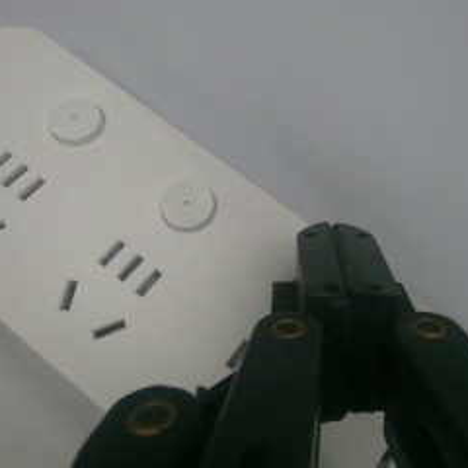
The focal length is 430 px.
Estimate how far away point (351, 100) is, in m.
0.17
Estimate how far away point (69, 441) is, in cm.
11.9
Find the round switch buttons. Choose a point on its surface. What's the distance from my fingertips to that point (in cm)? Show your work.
Where the fingertips would meet: at (317, 258), depth ~ 11.2 cm
Round switch buttons: at (188, 205), depth ~ 11.2 cm
Forward = object depth - fingertip depth = 11.2 - 11.2 = 0.0 cm
Right of the fingertips ~ -3.4 cm
Down from the fingertips ~ -1.4 cm
Distance = sqrt(forward**2 + right**2 + down**2) = sqrt(0.0**2 + (-3.4)**2 + (-1.4)**2) = 3.7 cm
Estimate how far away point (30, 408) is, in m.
0.12
